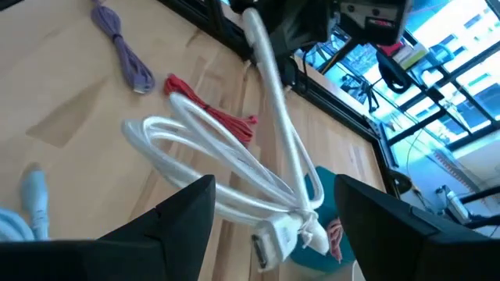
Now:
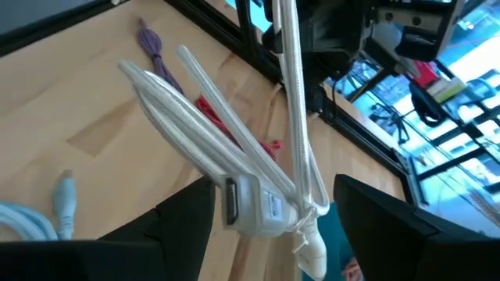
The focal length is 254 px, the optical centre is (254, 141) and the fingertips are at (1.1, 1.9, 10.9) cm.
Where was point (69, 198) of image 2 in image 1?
[40, 192]
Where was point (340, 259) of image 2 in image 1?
[322, 221]
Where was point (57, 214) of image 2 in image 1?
[28, 209]
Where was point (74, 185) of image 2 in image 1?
[44, 177]
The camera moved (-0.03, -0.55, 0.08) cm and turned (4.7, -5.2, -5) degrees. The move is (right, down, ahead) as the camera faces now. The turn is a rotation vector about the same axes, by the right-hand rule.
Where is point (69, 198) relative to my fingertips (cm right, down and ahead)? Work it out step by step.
In image 1: (40, 192)
Lens distortion: small
With the camera's turn undone = (40, 192) rotated by (-4.7, 5.2, 5) degrees = (69, 193)
Disparity in y = 193 - 198 = -5 px, too small to triangulate
Estimated depth ≈ 21.0 cm
Right of the camera ≈ -15.6 cm
Down from the camera ≈ 4.8 cm
From the fingertips = (right, down, depth) - fingertips = (-15.6, 4.8, 21.0) - (1.1, 1.9, 10.9) = (-16.7, 2.9, 10.1) cm
Between the fingers? no
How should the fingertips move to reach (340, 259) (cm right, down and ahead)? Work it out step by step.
In image 1: (322, 221)
Lens distortion: small
With the camera's turn undone = (322, 221) rotated by (-4.7, 5.2, 5) degrees = (341, 254)
Disparity in y = 254 - 259 = -5 px, too small to triangulate
Estimated depth ≈ 28.7 cm
Right of the camera ≈ 9.7 cm
Down from the camera ≈ 13.5 cm
From the fingertips = (right, down, depth) - fingertips = (9.7, 13.5, 28.7) - (1.1, 1.9, 10.9) = (8.6, 11.6, 17.8) cm
Between the fingers? no
